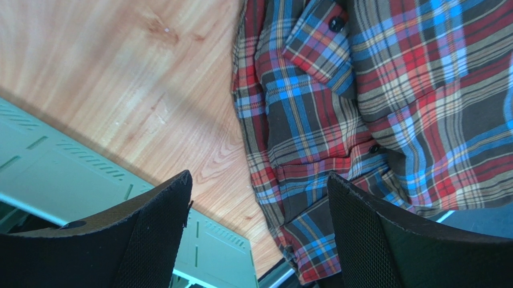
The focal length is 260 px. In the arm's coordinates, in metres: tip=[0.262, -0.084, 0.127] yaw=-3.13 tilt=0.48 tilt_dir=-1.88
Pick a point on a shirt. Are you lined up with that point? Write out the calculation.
Shirt: at (373, 99)
Where the gripper would land: (240, 116)
Gap right in the image ≈ 0.122 m
Gap up in the image ≈ 0.021 m
Image right, in the arm's axes = (cos(yaw), sin(yaw)) = (cos(-3.13), sin(-3.13)) = (-1.000, -0.012)
Image up, in the arm's axes = (-sin(yaw), cos(yaw)) = (0.012, -1.000)
Move = gap right × image right + gap up × image up = 0.122 × (-1.000, -0.012) + 0.021 × (0.012, -1.000) = (-0.122, -0.022) m
New position = tip + move = (0.262, -0.084) + (-0.122, -0.022) = (0.140, -0.106) m
Distance to move = √((-0.122)² + (-0.022)²) = 0.124 m
Lined up (within 0.02 m)? 0.124 ≥ 0.02, so no
